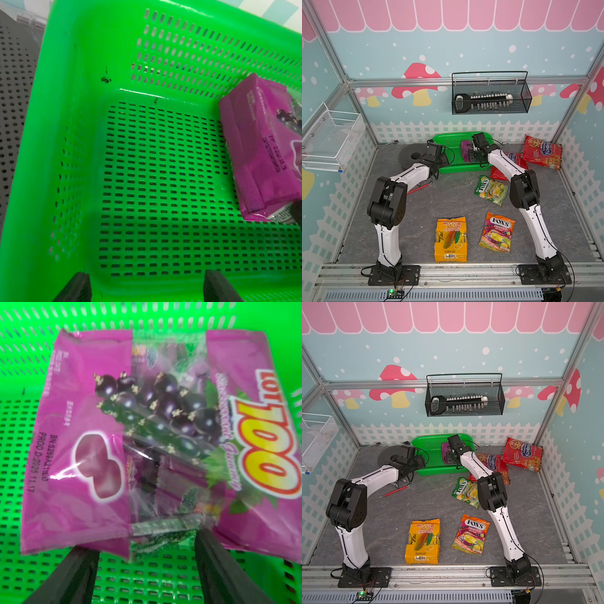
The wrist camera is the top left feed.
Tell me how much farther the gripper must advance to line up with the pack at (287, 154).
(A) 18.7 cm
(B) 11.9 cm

(B)

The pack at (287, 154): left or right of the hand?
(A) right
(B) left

(A)

